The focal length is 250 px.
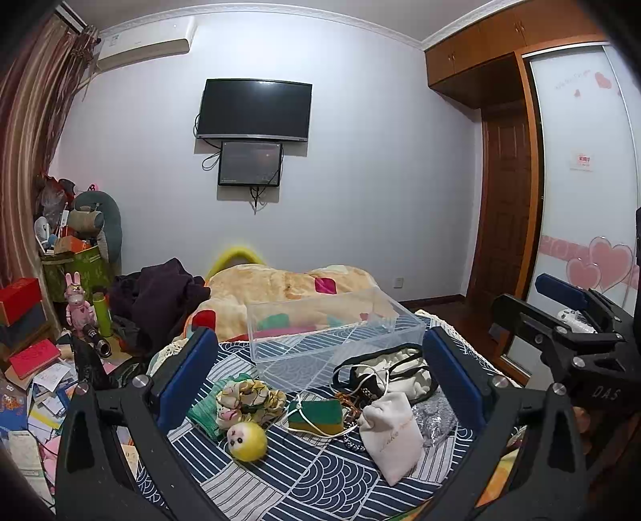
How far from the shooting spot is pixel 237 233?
62.34 inches

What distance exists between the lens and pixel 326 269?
1.05 meters

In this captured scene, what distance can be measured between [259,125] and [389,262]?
142.8 cm

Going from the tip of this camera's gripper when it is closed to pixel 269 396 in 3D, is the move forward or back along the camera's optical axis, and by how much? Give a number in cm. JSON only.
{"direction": "forward", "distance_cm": 12.3}

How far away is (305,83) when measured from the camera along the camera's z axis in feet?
4.71

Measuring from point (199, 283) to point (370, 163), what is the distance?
143.9 cm

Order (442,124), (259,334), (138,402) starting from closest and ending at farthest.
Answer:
(138,402)
(259,334)
(442,124)

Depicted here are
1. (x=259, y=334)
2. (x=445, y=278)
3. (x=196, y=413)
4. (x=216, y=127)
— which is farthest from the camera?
(x=445, y=278)

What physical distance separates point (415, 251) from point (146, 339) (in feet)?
6.54

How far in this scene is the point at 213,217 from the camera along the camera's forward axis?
4.958 ft

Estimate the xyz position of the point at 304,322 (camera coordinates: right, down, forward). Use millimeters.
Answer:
(-32, 120, 460)

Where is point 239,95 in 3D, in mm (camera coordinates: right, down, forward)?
(-535, -1072, 1286)

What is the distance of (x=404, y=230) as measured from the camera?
6.354 ft

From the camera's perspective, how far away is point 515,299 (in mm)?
103

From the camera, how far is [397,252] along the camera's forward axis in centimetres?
196.5

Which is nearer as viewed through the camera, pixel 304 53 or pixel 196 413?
pixel 196 413

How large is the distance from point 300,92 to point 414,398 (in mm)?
1744

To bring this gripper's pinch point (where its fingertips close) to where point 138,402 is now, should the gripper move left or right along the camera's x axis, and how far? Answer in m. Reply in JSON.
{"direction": "left", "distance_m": 0.058}

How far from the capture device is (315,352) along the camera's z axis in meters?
0.30

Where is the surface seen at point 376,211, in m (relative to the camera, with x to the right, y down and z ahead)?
(0.425, -0.371, 1.825)

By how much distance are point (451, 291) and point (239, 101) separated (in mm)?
2527

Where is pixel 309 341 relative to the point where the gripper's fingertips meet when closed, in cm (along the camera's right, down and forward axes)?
(-2.2, 11.6, 30.8)

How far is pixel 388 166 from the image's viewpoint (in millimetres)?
1762

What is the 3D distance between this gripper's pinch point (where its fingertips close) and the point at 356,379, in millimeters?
205

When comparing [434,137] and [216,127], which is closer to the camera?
[216,127]

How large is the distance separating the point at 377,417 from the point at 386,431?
0.02 meters

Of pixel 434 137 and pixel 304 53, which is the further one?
pixel 434 137
